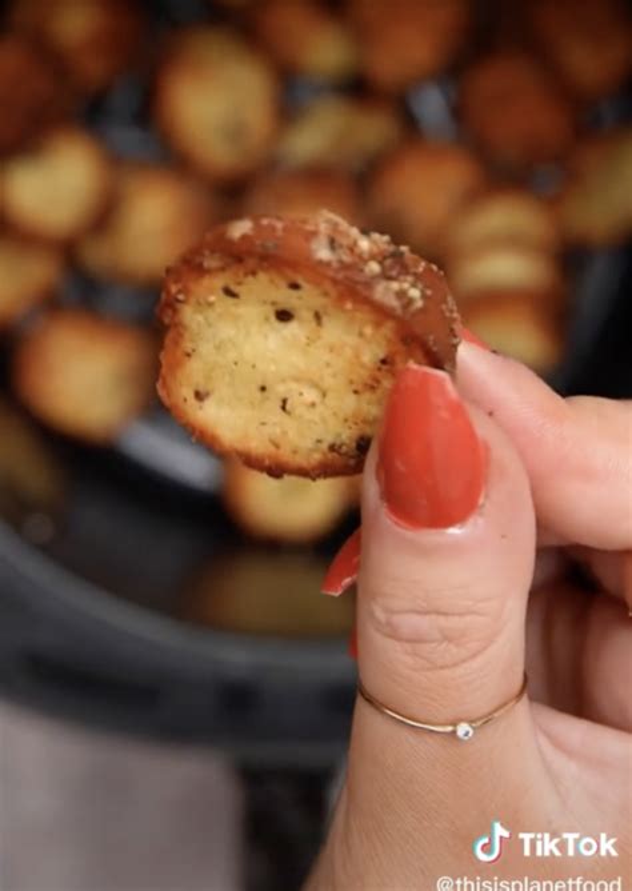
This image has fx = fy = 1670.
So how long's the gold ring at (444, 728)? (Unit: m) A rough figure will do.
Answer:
Roughly 0.02m.
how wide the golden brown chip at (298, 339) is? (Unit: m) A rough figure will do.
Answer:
Roughly 0.04m.
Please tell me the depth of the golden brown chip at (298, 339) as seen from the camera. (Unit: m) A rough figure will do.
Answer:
Roughly 0.20m.
